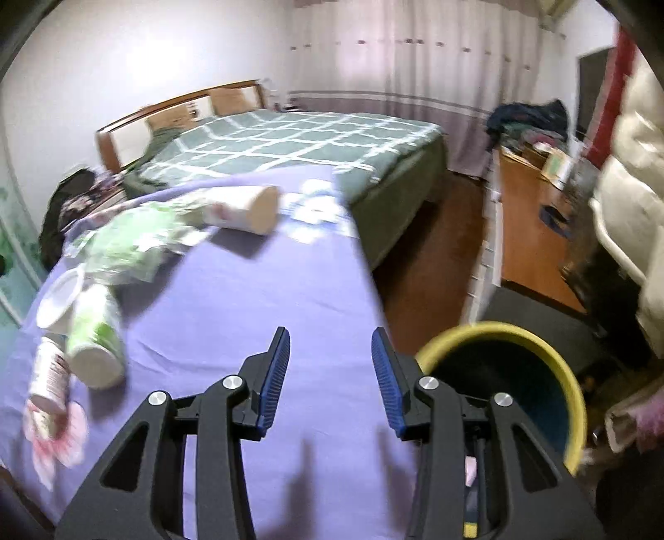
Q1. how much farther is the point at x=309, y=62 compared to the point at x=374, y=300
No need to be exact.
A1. About 223 cm

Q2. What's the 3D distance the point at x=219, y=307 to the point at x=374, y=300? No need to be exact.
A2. About 14 cm

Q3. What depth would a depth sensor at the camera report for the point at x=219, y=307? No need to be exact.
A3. About 23 cm

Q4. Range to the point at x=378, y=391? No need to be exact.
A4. About 16 cm

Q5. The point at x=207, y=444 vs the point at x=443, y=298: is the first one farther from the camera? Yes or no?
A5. No

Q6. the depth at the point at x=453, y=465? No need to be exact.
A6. About 4 cm

